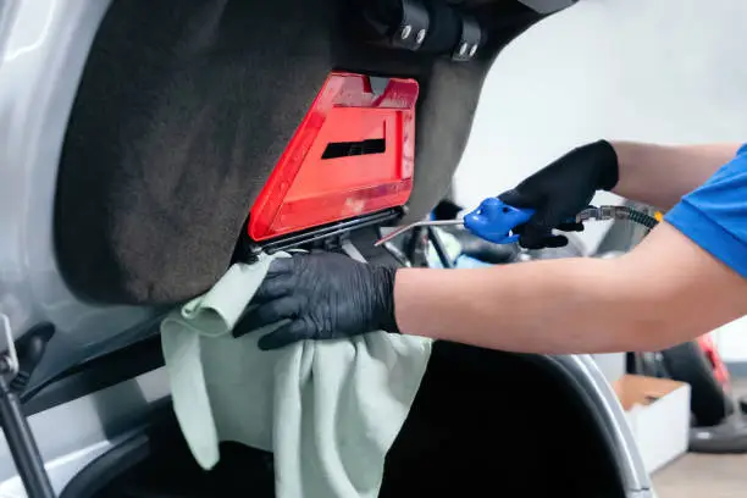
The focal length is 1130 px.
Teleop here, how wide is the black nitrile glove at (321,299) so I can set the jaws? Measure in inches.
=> 3.2 inches, roughly.
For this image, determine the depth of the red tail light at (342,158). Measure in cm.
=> Looks like 117.4 centimetres.
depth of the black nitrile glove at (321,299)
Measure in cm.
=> It's about 109.0 centimetres away.
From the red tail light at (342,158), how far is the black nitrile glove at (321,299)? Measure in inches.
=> 6.6 inches
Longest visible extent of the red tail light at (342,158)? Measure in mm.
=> 230 millimetres.
